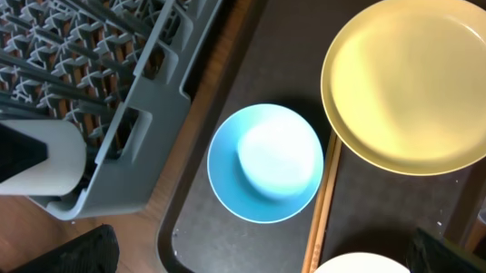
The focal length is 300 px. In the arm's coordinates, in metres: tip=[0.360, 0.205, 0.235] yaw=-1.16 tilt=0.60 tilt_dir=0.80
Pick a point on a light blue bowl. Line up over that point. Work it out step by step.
Light blue bowl: pixel (264, 186)
Going straight down, the gripper lands at: (314, 202)
Offset right in the image ≈ -0.056 m
Offset up in the image ≈ 0.017 m
Image right, in the arm's axes = (cos(yaw), sin(yaw)) = (cos(-1.16), sin(-1.16)) = (0.399, -0.917)
Image up, in the arm's axes = (-sin(yaw), cos(yaw)) = (0.917, 0.399)
Move = offset right × image right + offset up × image up = -0.056 × (0.399, -0.917) + 0.017 × (0.917, 0.399) = (-0.007, 0.058) m
Goal = tip + move = (0.360, 0.205) + (-0.007, 0.058) = (0.353, 0.263) m
Length of the move = √((-0.007)² + 0.058²) = 0.058 m
Lined up before moving (within 0.02 m)? 0.058 ≥ 0.02, so no
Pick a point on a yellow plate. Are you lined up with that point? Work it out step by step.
Yellow plate: pixel (423, 82)
Going straight down, the gripper lands at: (314, 202)
Offset right in the image ≈ 0.115 m
Offset up in the image ≈ 0.126 m
Image right, in the arm's axes = (cos(yaw), sin(yaw)) = (cos(-1.16), sin(-1.16)) = (0.399, -0.917)
Image up, in the arm's axes = (-sin(yaw), cos(yaw)) = (0.917, 0.399)
Move = offset right × image right + offset up × image up = 0.115 × (0.399, -0.917) + 0.126 × (0.917, 0.399) = (0.161, -0.055) m
Goal = tip + move = (0.360, 0.205) + (0.161, -0.055) = (0.521, 0.150) m
Length of the move = √(0.161² + (-0.055)²) = 0.170 m
Lined up (within 0.02 m)? 0.170 ≥ 0.02, so no
